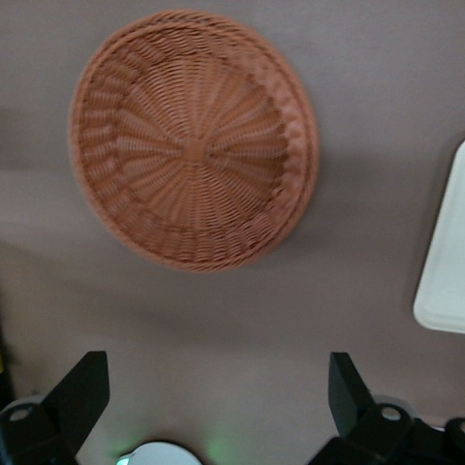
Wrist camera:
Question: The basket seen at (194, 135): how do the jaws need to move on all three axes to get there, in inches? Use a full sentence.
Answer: The displacement from the fingertips to the basket in the end-effector frame is 2.2in to the left, 5.0in up and 12.9in forward.

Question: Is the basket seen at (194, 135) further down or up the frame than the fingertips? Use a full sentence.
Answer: The basket seen at (194, 135) is further up in the frame.

